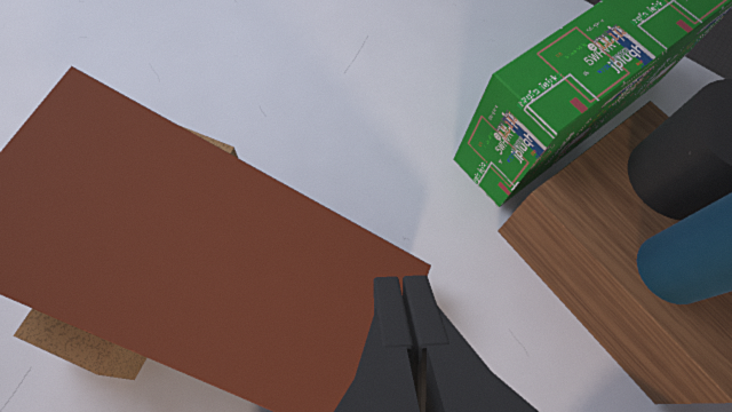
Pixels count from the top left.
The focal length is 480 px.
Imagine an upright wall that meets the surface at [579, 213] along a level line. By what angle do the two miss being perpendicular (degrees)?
0
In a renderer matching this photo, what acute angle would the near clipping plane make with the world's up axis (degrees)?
67
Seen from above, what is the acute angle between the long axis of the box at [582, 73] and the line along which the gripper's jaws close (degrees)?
35
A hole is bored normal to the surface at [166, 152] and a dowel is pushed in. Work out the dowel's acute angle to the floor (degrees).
69
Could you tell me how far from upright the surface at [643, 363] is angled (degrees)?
0
